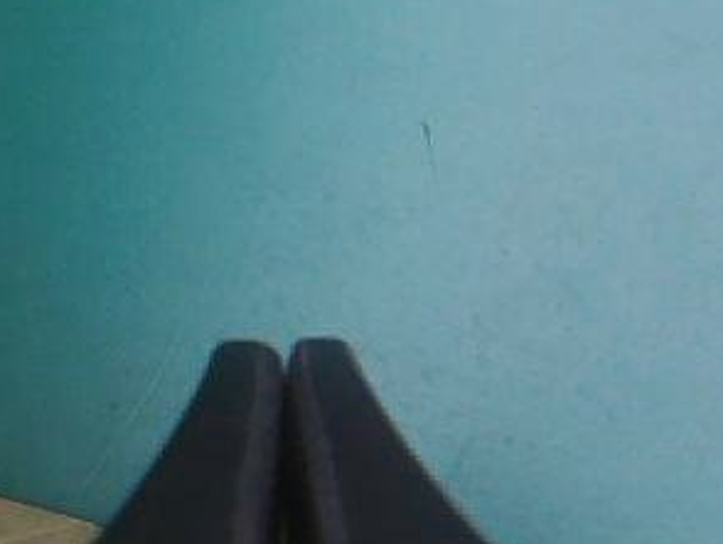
The camera depth at the point at column 180, row 392 is 0.332 m.
The range from the camera to the point at column 237, row 237 is 0.340 m.
Judging by eye, the point at column 716, row 139 is 0.336 m from the camera.
The photo places the point at column 227, row 20 at a depth of 0.354 m.
Looking through the camera, the point at column 303, row 294 is about 0.335 m away.
